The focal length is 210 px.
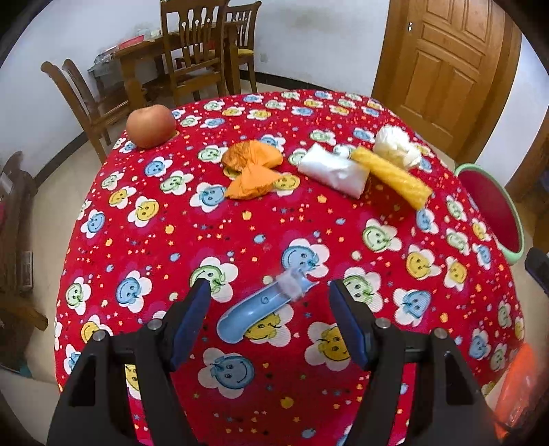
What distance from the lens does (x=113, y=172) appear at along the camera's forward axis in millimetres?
232

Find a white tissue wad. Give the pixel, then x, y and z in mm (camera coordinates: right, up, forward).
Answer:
[396, 144], at (127, 84, 177)

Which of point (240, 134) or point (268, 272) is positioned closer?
point (268, 272)

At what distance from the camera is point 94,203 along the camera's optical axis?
197mm

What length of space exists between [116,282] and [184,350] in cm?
12.7

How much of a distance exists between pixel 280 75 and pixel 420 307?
2.185 m

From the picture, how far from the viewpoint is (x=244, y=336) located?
129mm

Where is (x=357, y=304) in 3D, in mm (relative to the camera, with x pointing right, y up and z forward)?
(40, -36, 88)

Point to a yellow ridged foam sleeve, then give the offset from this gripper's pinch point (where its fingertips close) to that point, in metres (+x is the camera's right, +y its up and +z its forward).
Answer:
[394,176], offset (0.100, 0.076, 0.019)

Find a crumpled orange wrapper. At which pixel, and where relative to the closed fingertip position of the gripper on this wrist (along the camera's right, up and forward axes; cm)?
[252,171], offset (-1.8, 8.7, 6.4)

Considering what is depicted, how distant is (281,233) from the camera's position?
177mm

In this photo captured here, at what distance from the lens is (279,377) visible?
11.2 cm

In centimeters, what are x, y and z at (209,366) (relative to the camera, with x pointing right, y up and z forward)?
(-4.2, -9.4, 11.5)

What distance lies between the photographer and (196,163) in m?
0.230

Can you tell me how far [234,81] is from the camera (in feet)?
3.951

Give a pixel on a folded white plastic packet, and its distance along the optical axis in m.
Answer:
[333,171], 0.192 m

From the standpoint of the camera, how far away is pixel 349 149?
0.207 metres

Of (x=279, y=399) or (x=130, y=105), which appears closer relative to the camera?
(x=279, y=399)

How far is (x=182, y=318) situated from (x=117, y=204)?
0.631 feet

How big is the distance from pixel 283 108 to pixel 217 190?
209mm
